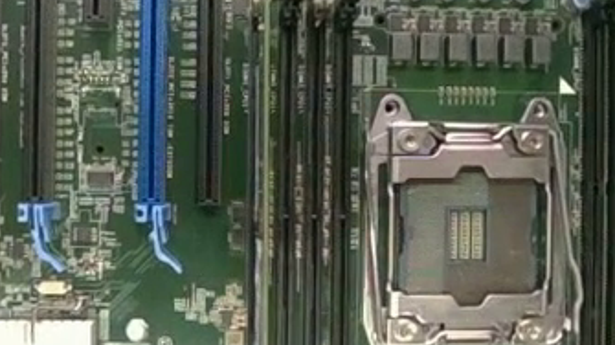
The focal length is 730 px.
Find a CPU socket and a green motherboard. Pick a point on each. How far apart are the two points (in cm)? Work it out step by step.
CPU socket: pixel (465, 221), depth ≈ 26.8 cm
Green motherboard: pixel (98, 307), depth ≈ 26.5 cm
Difference across the image ≈ 13.9 cm
Depth difference = 26.8 - 26.5 = 0.3 cm
Distance = √(difference across the image² + depth difference²) = √(13.9² + 0.3²) = 13.9 cm
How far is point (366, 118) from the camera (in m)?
0.261
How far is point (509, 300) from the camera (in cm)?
26.6
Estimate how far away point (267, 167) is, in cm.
26.7
